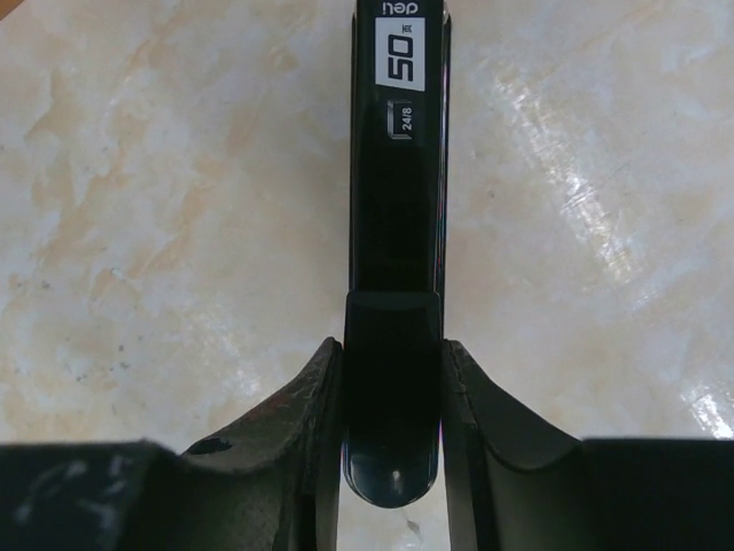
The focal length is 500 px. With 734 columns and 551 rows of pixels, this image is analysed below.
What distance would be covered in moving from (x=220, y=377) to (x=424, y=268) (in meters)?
0.118

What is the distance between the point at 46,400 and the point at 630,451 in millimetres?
248

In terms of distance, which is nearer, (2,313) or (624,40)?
(624,40)

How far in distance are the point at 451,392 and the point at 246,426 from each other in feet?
0.138

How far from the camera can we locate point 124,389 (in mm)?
216

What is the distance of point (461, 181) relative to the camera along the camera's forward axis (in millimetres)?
175

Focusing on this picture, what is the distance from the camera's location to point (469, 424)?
8.2 cm

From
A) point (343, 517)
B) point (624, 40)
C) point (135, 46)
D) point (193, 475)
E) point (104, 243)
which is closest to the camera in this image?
point (193, 475)

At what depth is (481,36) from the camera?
162 mm

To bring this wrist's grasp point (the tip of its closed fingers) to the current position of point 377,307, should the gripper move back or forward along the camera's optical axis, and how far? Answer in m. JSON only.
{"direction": "back", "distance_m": 0.021}

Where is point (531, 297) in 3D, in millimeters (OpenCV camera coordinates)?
(63, 9, 183)

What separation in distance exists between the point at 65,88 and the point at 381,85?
0.127 metres

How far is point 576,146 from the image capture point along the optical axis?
6.56 inches

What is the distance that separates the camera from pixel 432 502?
214 millimetres

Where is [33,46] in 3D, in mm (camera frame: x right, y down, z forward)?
(-114, -79, 182)

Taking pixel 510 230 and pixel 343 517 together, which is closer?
pixel 510 230

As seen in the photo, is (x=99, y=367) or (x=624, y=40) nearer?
(x=624, y=40)

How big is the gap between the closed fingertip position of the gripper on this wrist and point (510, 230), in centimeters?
6.4

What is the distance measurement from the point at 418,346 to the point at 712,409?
0.144m

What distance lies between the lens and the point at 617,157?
0.166m

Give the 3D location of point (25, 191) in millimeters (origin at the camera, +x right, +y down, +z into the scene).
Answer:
(-127, -32, 197)

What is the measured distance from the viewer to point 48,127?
0.189 metres

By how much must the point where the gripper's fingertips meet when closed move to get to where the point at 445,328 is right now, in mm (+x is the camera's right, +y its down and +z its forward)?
(21, -1, 43)

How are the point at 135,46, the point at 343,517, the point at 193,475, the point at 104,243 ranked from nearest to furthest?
the point at 193,475, the point at 135,46, the point at 104,243, the point at 343,517

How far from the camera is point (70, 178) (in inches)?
7.62

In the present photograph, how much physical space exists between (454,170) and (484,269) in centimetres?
3.8

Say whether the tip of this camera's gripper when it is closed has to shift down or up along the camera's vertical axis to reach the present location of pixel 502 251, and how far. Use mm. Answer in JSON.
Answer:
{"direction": "up", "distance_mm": 30}
